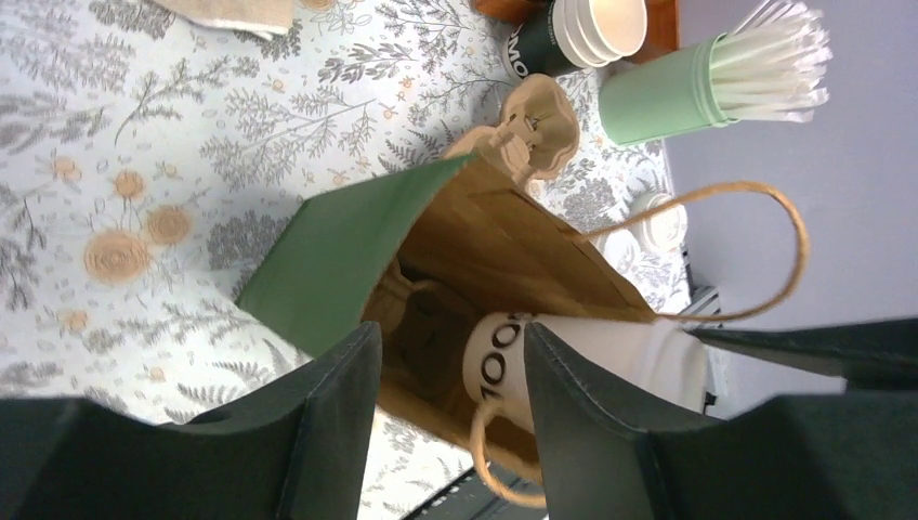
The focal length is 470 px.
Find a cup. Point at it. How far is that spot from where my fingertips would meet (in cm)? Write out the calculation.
Where the fingertips would meet: pixel (454, 323), depth ≈ 14.9 cm
Cup: pixel (658, 103), depth ≈ 58.9 cm
Ahead = object depth − fingertip depth = 58.9 − 14.9 = 44.0 cm
Right of the fingertips ≈ 25.3 cm
Down from the fingertips ≈ -22.4 cm
Total distance = √(ahead² + right² + down²) = √(44.0² + 25.3² + (-22.4)²) = 55.5 cm
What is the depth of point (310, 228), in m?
0.34
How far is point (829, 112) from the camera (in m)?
0.63
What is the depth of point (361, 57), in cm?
45.4
